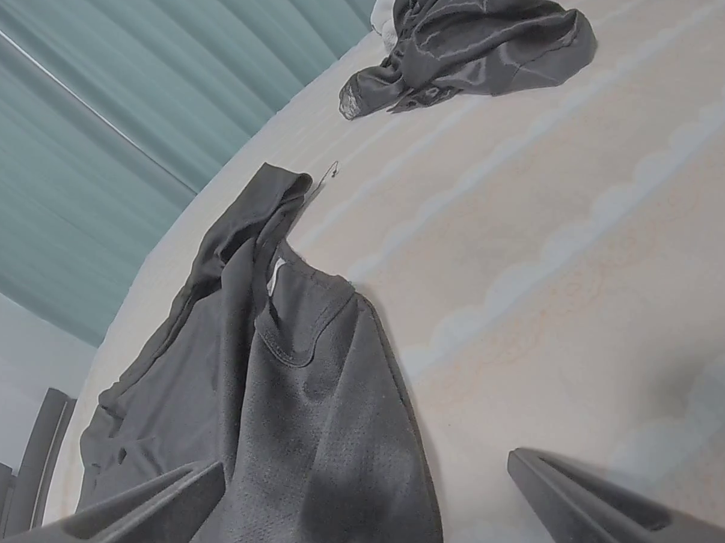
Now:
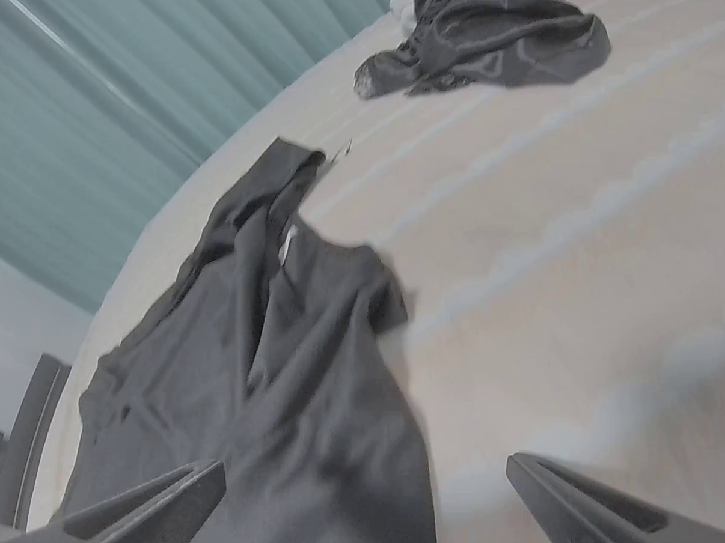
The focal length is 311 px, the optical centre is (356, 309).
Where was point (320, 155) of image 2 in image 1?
[307, 179]
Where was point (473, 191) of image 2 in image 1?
[463, 208]
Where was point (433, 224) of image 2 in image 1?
[423, 248]
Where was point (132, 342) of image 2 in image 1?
[130, 378]
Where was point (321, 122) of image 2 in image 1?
[309, 145]
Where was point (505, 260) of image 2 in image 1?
[503, 285]
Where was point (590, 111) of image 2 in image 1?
[582, 111]
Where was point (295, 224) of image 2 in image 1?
[282, 255]
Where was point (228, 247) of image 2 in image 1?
[217, 281]
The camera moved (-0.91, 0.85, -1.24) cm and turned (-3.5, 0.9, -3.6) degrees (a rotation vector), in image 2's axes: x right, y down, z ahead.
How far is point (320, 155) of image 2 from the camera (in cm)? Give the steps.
In image 1: (307, 179)
Lens distortion: too large to triangulate
Depth by eye ≈ 28.0 cm
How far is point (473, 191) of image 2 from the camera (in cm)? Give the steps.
In image 1: (463, 208)
Lens distortion: too large to triangulate
Depth by eye ≈ 16.3 cm
